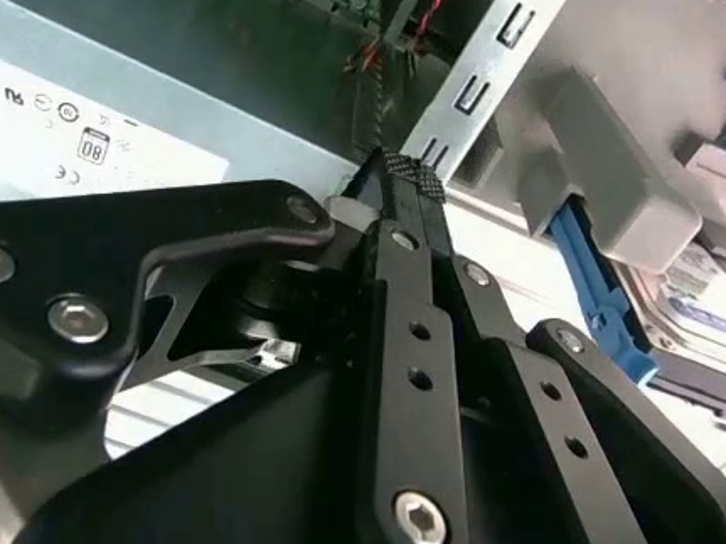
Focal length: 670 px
(1) How distant is the spot at (445, 21) from the perforated metal side wall at (524, 32)? Answer in a sentence.
Solution: The perforated metal side wall at (524, 32) and the spot at (445, 21) sit about 25 millimeters from each other.
(2) How far from the spot at (16, 297) is the spot at (201, 462)? Answer in a sentence.
Solution: A straight line from the spot at (201, 462) to the spot at (16, 297) would be 26 millimeters long.
(3) Which one is less deep in the scene, the perforated metal side wall at (524, 32) or the spot at (16, 297)? Answer in a sentence.
Solution: Of the perforated metal side wall at (524, 32) and the spot at (16, 297), the one in front from the camera's view is the spot at (16, 297).
(4) Which object, the spot at (29, 118) or the spot at (90, 211), has more distance to the camera? Answer in a sentence.
Solution: As for the spot at (29, 118) and the spot at (90, 211), the farther away is the spot at (29, 118).
(5) Estimate, in the real 3D scene, the distance from the spot at (492, 152) to the spot at (29, 118). Answer in a sentence.
Solution: The 3D distance between the spot at (492, 152) and the spot at (29, 118) comes to 217 millimeters.
(6) Is the spot at (492, 152) farther from the camera than the spot at (445, 21)?
Solution: yes
